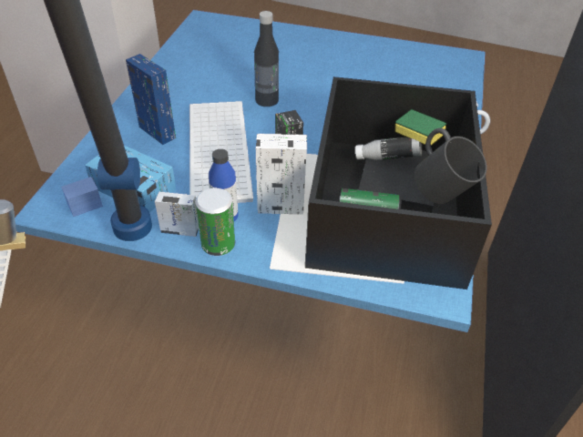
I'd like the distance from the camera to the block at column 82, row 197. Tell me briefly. About 3.8 ft from the camera.
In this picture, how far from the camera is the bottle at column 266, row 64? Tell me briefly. Around 4.5 ft.
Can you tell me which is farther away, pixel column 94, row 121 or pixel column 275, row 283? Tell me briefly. Pixel column 275, row 283 is the more distant one.
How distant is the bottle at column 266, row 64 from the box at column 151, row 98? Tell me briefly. 1.0 ft or so.
